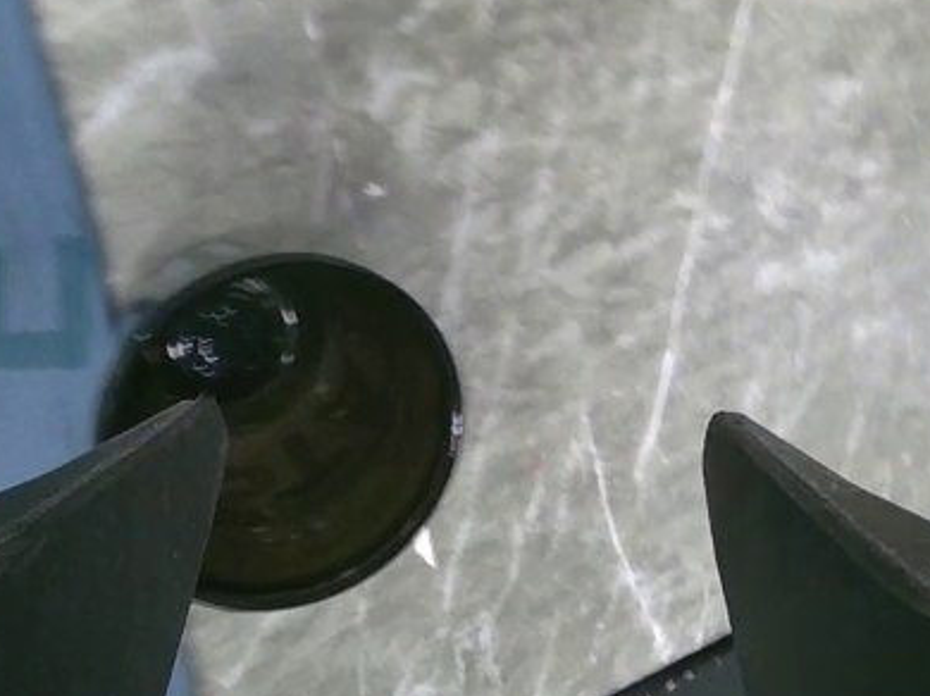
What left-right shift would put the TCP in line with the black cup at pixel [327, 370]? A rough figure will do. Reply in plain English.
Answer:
Seen from the wrist camera, the black cup at pixel [327, 370] is offset from the fingertips by 51 mm to the left.
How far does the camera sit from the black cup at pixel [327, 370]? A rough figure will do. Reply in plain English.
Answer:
From the viewpoint of this photo, the black cup at pixel [327, 370] is 306 mm away.
